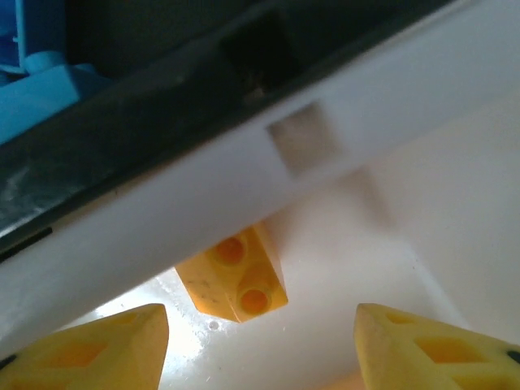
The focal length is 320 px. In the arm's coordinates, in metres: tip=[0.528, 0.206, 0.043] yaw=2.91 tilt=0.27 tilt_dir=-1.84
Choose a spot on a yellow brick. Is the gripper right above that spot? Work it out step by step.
Yellow brick: pixel (231, 280)
Going straight down, the gripper lands at: (262, 312)
Gap right in the image ≈ -0.009 m
Gap up in the image ≈ 0.010 m
Image right, in the arm's axes = (cos(yaw), sin(yaw)) = (cos(2.91), sin(2.91)) = (-0.973, 0.230)
Image up, in the arm's axes = (-sin(yaw), cos(yaw)) = (-0.230, -0.973)
Move = gap right × image right + gap up × image up = -0.009 × (-0.973, 0.230) + 0.010 × (-0.230, -0.973) = (0.006, -0.012) m
Goal = tip + move = (0.528, 0.206) + (0.006, -0.012) = (0.534, 0.194) m
Distance to move = √(0.006² + (-0.012)²) = 0.013 m
Lined up (within 0.02 m)? 0.013 < 0.02, so yes
